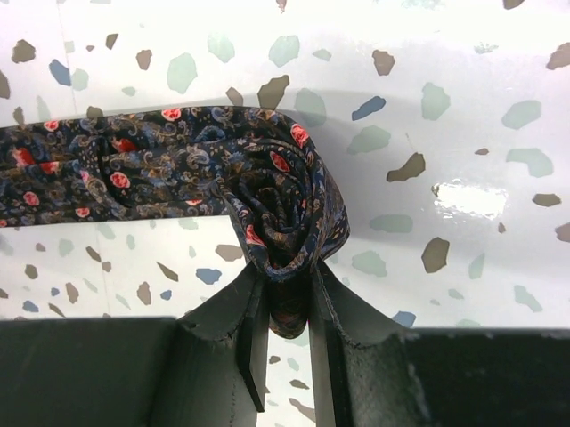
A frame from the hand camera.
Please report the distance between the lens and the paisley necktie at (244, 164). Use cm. about 16.6 cm
